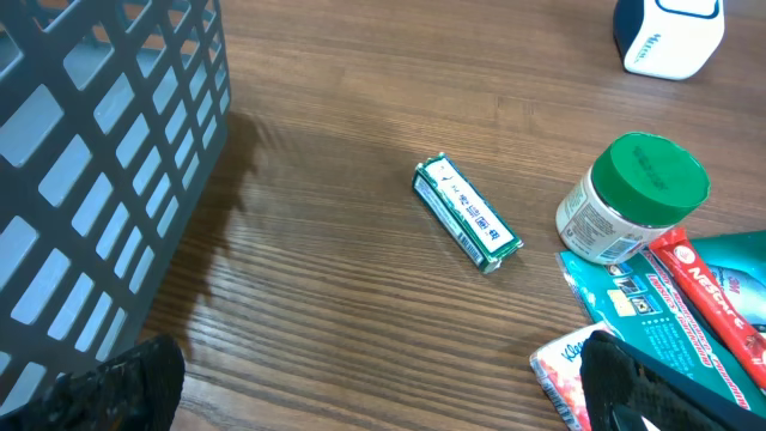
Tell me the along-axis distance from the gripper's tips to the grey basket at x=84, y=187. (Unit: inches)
2.7
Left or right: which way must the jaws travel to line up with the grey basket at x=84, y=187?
left
